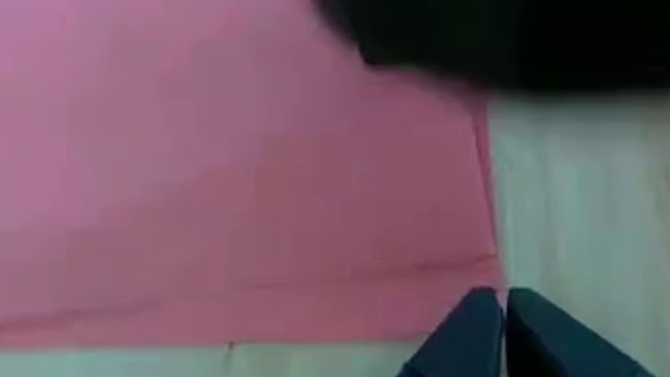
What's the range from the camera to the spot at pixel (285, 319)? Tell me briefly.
12.1 centimetres from the camera.
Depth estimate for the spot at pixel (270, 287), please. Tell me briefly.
The spot at pixel (270, 287) sits about 12.6 centimetres away.
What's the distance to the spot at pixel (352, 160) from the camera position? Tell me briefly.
Somewhere near 13.7 centimetres.
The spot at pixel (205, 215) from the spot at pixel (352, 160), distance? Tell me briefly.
My estimate is 3.2 centimetres.
